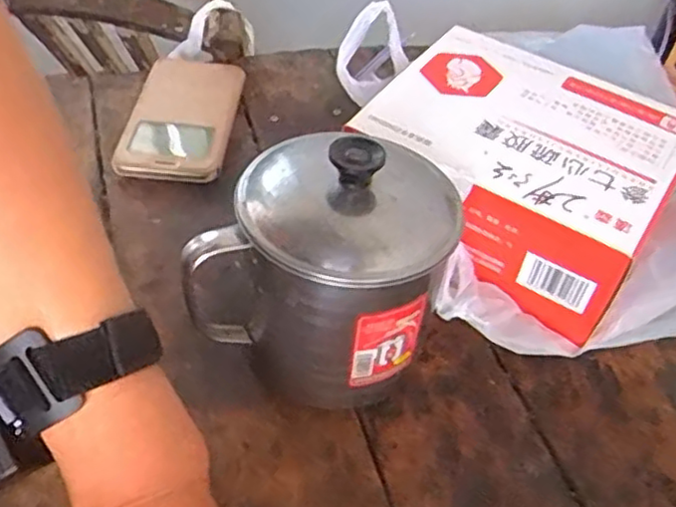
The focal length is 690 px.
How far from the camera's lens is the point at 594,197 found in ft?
1.232

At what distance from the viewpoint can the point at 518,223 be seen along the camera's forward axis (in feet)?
1.253

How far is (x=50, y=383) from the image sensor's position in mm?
254

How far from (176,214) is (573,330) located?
0.853ft

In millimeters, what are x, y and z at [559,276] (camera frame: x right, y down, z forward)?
(124, 13, 386)

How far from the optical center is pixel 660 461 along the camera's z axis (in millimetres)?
362

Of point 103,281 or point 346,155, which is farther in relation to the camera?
point 346,155

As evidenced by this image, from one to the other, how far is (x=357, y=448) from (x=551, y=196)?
0.171 m

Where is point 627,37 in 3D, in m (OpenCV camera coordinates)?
(0.201, -0.150, 0.483)

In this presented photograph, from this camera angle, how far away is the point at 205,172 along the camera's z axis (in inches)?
19.05

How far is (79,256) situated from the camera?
0.262 m

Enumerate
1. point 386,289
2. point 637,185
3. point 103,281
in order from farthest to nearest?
point 637,185 → point 386,289 → point 103,281

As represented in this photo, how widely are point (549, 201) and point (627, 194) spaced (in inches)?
1.73

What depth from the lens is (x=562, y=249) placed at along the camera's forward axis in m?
0.376

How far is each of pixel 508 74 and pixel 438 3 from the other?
0.729 m

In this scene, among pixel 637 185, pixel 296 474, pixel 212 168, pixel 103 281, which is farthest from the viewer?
pixel 212 168

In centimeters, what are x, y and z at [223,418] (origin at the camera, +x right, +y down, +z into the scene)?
(-6.0, 8.7, 36.3)

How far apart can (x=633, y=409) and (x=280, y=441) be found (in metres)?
0.197

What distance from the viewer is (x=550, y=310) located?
0.402 meters

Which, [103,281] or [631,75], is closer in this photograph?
[103,281]

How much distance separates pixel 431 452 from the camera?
35.8 centimetres

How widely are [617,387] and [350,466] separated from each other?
162 mm

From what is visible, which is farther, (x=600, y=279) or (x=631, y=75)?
(x=631, y=75)
